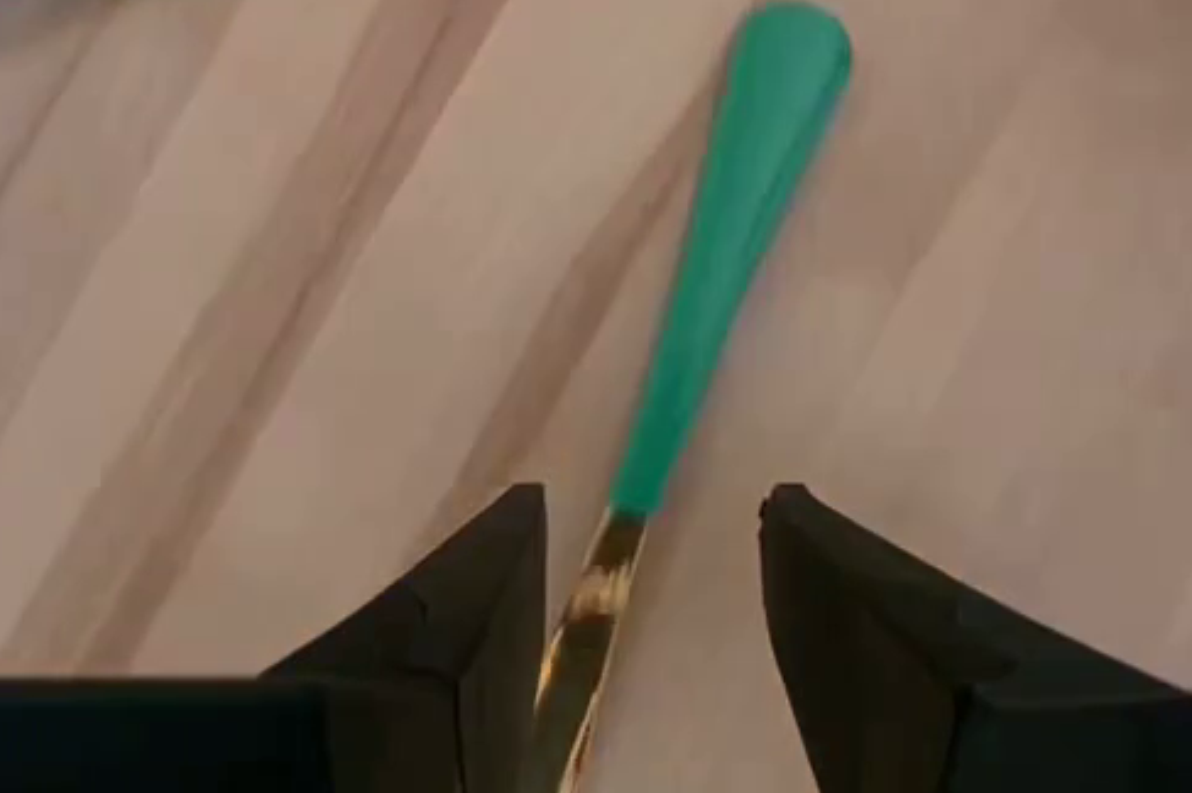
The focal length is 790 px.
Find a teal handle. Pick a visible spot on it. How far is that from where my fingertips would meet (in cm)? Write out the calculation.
Where the fingertips would meet: pixel (649, 518), depth ≈ 10.9 cm
Teal handle: pixel (791, 64), depth ≈ 14.0 cm
Forward = object depth - fingertip depth = 14.0 - 10.9 = 3.1 cm
Right of the fingertips ≈ 2.8 cm
Down from the fingertips ≈ -7.5 cm
Total distance = sqrt(forward^2 + right^2 + down^2) = sqrt(3.1^2 + 2.8^2 + (-7.5)^2) = 8.6 cm
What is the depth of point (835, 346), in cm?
14.6
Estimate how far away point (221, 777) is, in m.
0.035
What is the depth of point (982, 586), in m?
0.144
